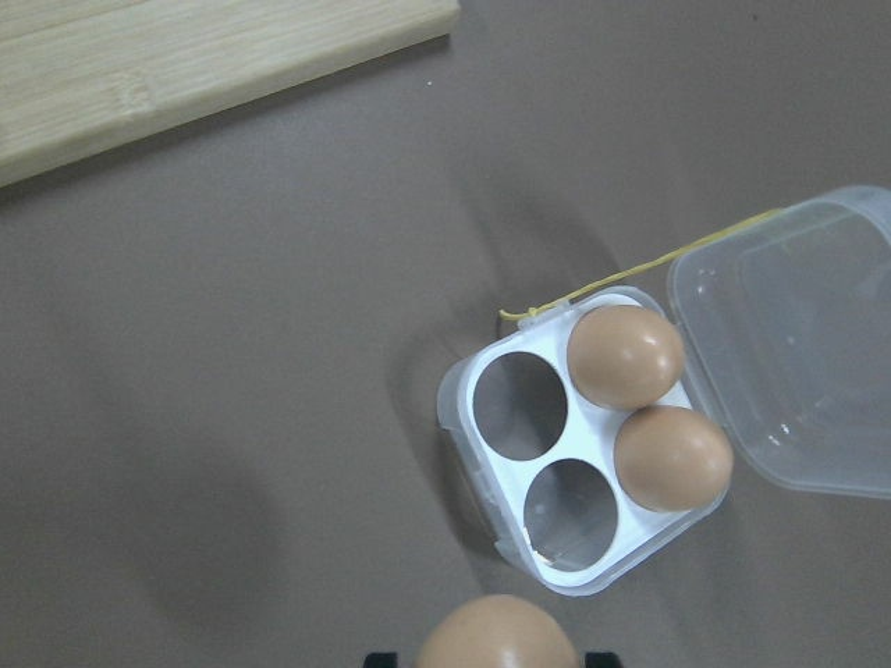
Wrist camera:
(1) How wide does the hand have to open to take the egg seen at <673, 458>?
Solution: Best guess: 1.8in.
